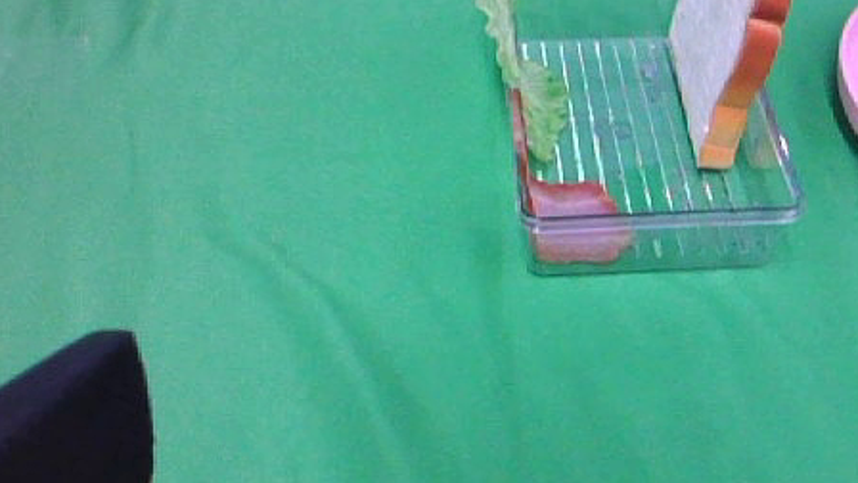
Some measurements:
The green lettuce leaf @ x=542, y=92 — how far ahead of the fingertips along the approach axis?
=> about 16.3 in
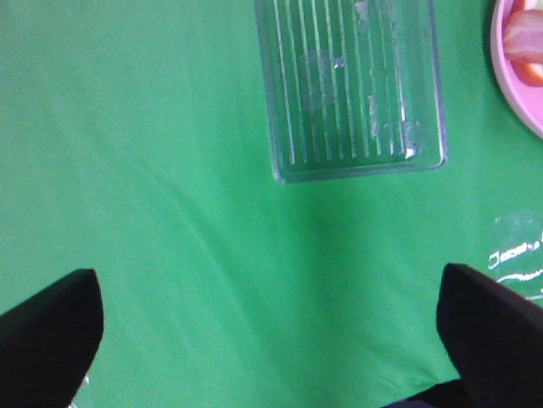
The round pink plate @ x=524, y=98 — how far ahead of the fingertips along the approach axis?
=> about 9.7 in
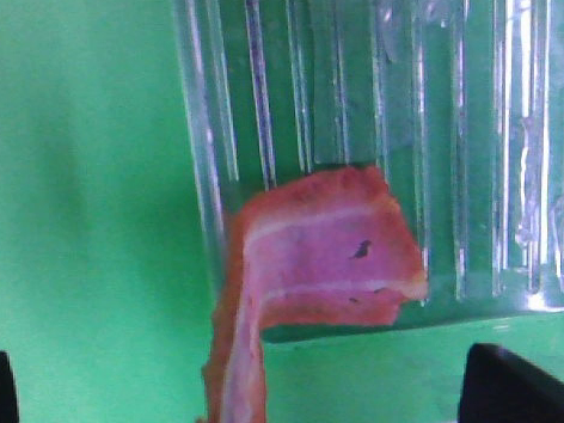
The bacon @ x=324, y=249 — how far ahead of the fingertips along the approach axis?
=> about 2.3 in
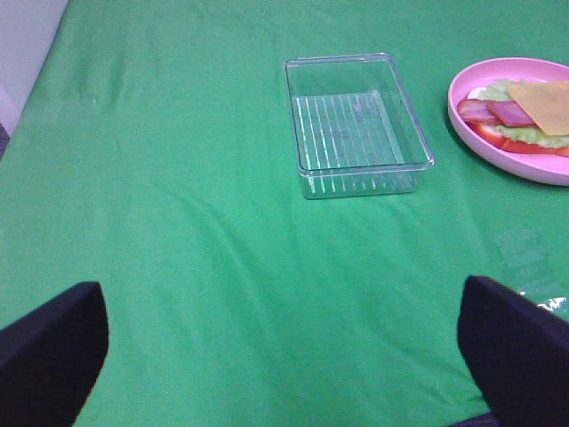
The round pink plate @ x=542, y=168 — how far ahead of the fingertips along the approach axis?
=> about 12.7 in
